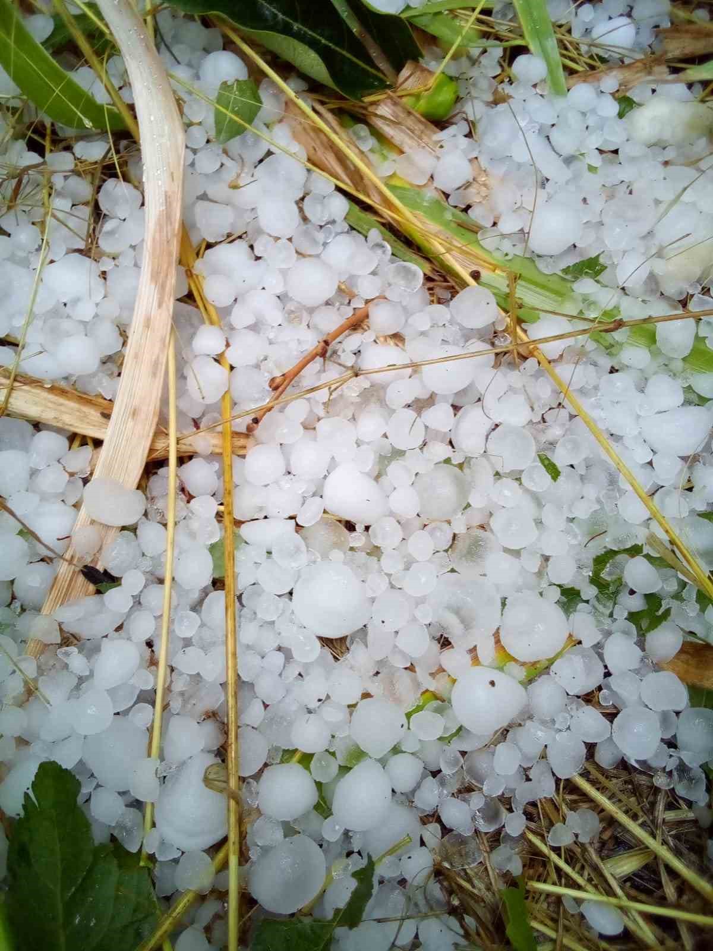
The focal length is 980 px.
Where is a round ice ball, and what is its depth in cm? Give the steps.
Location: (191, 808)
Edge pixels: (191, 756), (191, 850)
Apparent size = 850 - 756 = 94 px
Real size ≈ 1.5 cm
Depth = focal length · real size / apparent size = 980 · 1.5 / 94 = 15.6 cm
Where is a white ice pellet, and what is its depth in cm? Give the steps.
Location: (331, 600)
Edge pixels: (299, 576), (363, 624)
Apparent size = √((363 - 299)² + (624 - 576)²) = 80 px
Real size ≈ 1.3 cm
Depth = focal length · real size / apparent size = 980 · 1.3 / 80 = 15.9 cm
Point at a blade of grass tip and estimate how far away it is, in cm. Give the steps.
Location: (167, 589)
Edge pixels: (145, 863), (171, 331)
Apparent size = √((171 - 145)² + (863 - 331)²) = 533 px
Real size ≈ 9.0 cm
Depth = focal length · real size / apparent size = 980 · 9.0 / 533 = 16.5 cm
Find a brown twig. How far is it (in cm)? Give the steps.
Location: (306, 361)
Edge pixels: (247, 425), (381, 298)
Apparent size = √((381 - 247)² + (425 - 298)²) = 185 px
Real size ≈ 3.4 cm
Depth = focal length · real size / apparent size = 980 · 3.4 / 185 = 18.0 cm
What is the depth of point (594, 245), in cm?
18.6
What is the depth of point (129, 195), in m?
0.180
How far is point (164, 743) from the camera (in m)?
0.164
